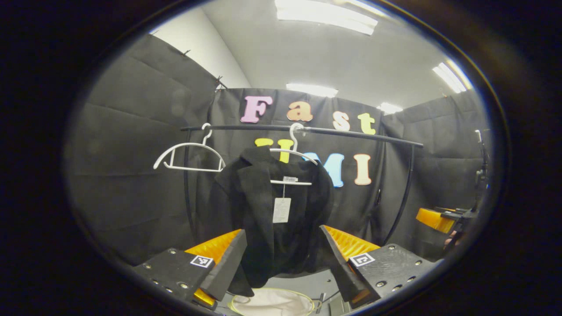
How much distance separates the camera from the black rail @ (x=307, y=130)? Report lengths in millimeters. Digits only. 414
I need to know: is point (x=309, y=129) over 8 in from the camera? Yes.
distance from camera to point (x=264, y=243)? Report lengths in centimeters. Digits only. 28.2
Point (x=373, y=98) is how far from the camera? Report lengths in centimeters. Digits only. 258.3
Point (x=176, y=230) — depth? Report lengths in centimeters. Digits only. 71.8
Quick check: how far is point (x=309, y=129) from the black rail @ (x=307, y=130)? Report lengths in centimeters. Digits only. 0.6
